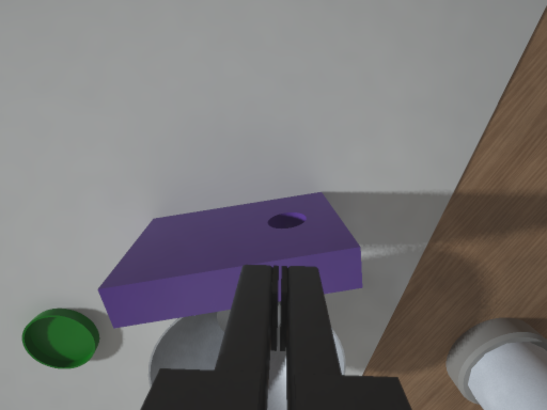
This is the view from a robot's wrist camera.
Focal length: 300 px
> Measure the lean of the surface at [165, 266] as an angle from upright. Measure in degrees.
Approximately 0 degrees.
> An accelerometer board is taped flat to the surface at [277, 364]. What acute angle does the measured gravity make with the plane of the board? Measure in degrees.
Approximately 35 degrees.
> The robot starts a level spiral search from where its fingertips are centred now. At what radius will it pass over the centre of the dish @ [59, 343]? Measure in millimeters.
Approximately 206 mm.
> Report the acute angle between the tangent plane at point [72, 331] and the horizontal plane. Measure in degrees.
Approximately 0 degrees.
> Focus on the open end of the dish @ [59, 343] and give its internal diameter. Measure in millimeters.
Approximately 52 mm.
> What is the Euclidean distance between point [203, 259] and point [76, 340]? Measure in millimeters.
Approximately 184 mm.
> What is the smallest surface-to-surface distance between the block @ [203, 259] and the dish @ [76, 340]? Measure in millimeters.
Approximately 92 mm.
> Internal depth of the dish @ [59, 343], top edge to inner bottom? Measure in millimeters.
Approximately 7 mm.
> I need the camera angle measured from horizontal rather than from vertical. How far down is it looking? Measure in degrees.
Approximately 70 degrees.
